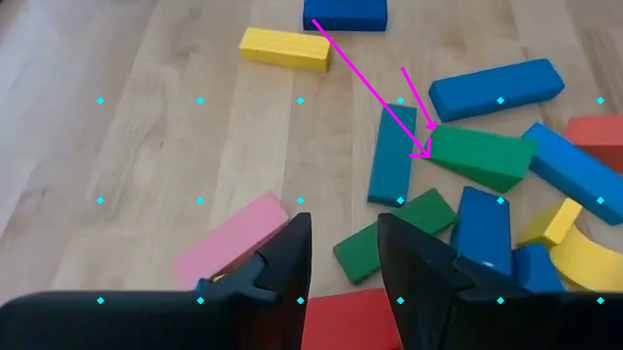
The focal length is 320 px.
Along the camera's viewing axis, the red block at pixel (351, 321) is 16.4 centimeters out.
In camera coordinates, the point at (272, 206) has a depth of 19.7 centimeters.
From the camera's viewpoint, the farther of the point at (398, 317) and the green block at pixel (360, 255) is the green block at pixel (360, 255).
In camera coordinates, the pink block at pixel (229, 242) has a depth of 18.8 centimeters.
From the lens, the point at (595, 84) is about 24.1 centimeters away.
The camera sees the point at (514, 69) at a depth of 23.2 centimeters.
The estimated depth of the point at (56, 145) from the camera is 23.7 centimeters.
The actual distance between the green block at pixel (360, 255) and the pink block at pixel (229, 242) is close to 7.8 centimeters.
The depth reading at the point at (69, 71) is 26.7 centimeters.
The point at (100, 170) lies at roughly 22.7 centimeters from the camera.
